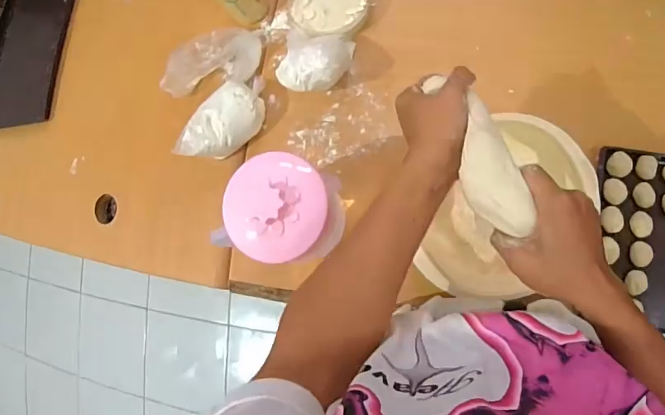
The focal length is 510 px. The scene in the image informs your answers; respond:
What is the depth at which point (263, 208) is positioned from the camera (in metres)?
0.53

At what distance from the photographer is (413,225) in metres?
0.43

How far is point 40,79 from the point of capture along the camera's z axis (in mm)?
848

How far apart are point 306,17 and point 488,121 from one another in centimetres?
38.6

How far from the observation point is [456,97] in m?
0.44

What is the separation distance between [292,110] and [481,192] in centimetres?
39.1

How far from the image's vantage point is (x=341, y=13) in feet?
2.27

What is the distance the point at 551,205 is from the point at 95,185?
712mm

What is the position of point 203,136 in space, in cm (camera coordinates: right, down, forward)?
(-18.1, -9.5, 68.8)

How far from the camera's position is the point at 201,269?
73.4 cm

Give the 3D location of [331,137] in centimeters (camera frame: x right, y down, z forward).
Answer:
(-0.2, -9.6, 69.9)

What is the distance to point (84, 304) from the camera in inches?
62.28

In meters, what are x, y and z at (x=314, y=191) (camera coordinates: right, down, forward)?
(-0.019, -0.017, 0.538)

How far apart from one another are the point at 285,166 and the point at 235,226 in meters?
0.09

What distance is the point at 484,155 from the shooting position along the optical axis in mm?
399

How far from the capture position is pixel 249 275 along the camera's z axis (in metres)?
0.70
